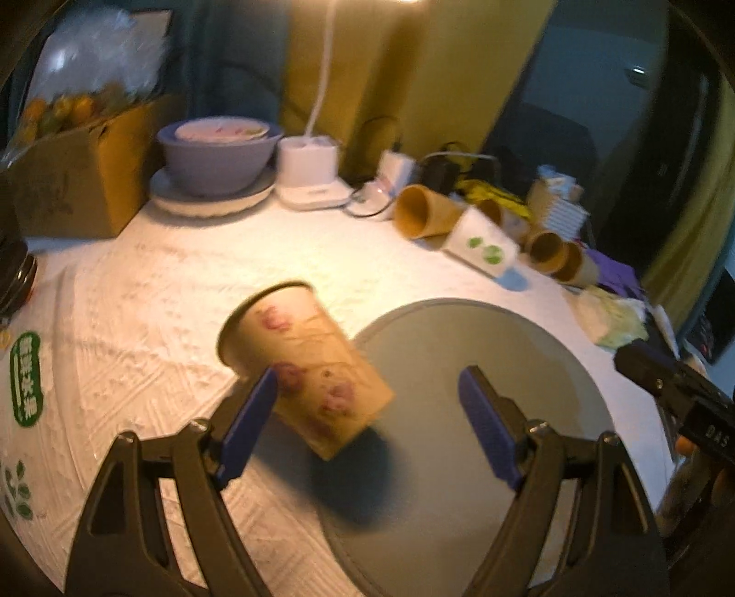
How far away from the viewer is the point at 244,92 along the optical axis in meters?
0.290

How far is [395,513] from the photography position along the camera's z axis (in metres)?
0.127

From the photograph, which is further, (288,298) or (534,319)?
(534,319)

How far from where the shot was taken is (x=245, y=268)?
0.240m

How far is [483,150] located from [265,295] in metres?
0.481

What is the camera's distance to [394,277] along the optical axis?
29.0 cm

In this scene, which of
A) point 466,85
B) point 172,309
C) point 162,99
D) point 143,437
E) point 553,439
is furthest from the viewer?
point 466,85

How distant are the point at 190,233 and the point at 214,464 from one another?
0.861 ft

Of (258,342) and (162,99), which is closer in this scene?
(258,342)

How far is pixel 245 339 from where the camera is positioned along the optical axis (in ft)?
0.413

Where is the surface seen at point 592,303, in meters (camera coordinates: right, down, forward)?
(0.330, 0.010, 0.310)

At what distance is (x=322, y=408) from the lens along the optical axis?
11.6 cm

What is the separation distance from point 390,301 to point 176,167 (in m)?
0.281

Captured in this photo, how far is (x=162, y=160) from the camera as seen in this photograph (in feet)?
0.904

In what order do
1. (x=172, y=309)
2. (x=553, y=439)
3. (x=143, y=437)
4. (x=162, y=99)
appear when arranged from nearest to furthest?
(x=553, y=439) → (x=143, y=437) → (x=172, y=309) → (x=162, y=99)

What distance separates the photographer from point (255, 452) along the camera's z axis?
5.34 inches

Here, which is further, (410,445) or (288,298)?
(410,445)

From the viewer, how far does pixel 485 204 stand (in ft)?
1.318

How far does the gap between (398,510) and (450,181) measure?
423mm

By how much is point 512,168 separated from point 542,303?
1.160 feet

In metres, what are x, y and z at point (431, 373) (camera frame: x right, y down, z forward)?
(0.051, 0.059, 0.209)

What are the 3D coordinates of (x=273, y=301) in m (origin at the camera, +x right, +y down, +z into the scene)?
(-0.044, 0.002, 0.131)

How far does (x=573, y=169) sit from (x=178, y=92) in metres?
0.932
